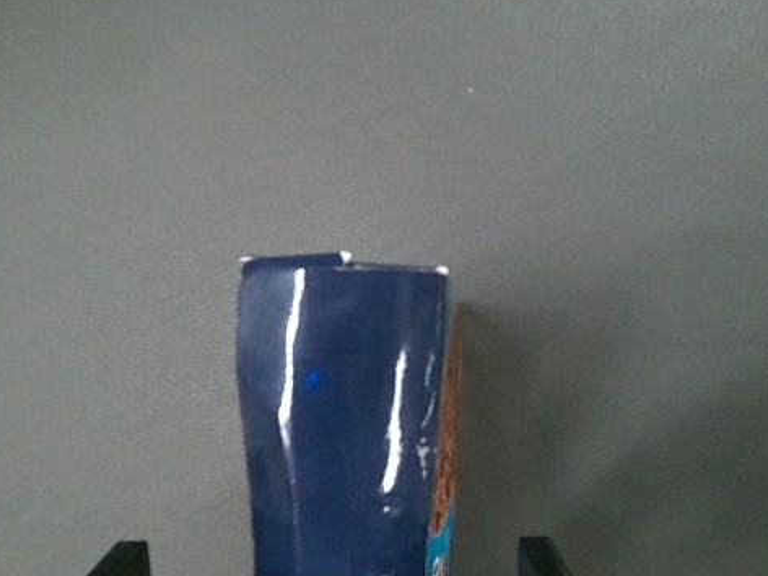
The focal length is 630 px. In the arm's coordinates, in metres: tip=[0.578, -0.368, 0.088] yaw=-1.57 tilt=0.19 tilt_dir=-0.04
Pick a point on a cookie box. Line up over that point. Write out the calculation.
Cookie box: pixel (347, 459)
Where the gripper would land: (328, 539)
Offset right in the image ≈ 0.006 m
Offset up in the image ≈ 0.027 m
Image right, in the arm's axes = (cos(yaw), sin(yaw)) = (cos(-1.57), sin(-1.57)) = (0.001, -1.000)
Image up, in the arm's axes = (-sin(yaw), cos(yaw)) = (1.000, 0.001)
Move = offset right × image right + offset up × image up = 0.006 × (0.001, -1.000) + 0.027 × (1.000, 0.001) = (0.027, -0.006) m
Target = tip + move = (0.578, -0.368) + (0.027, -0.006) = (0.605, -0.374) m
Length of the move = √(0.027² + (-0.006)²) = 0.028 m
Lined up already (within 0.02 m)? 0.028 ≥ 0.02, so no
